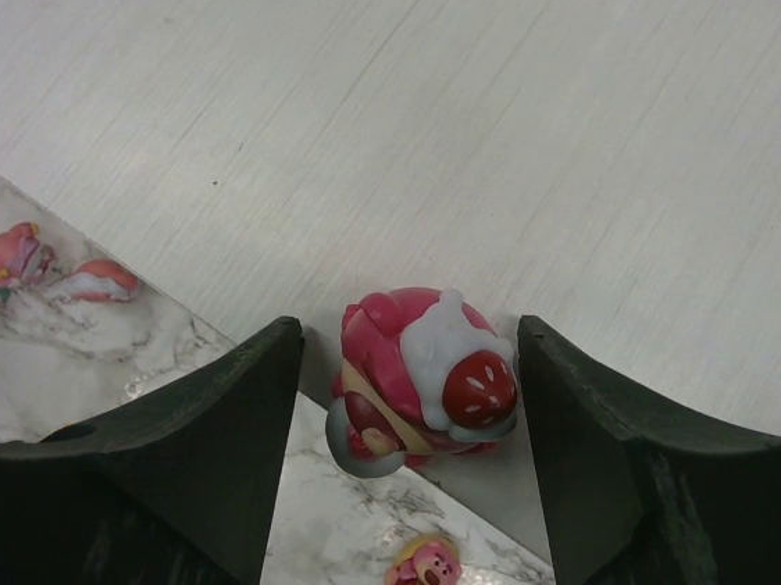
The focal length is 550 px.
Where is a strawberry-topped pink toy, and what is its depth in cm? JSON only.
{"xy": [424, 384], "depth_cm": 9.6}
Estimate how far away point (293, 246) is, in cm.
15.9
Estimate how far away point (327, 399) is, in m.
0.152
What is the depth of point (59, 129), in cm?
16.7
